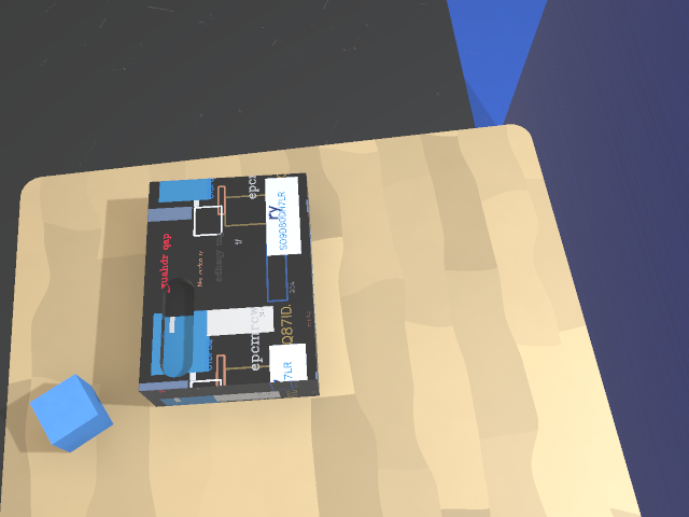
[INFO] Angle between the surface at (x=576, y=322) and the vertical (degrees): 90
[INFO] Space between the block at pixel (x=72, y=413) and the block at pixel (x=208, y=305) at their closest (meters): 0.03
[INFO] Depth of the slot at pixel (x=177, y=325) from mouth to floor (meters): 0.01
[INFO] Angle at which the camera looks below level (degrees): 66
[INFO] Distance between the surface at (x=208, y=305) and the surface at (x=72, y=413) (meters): 0.12
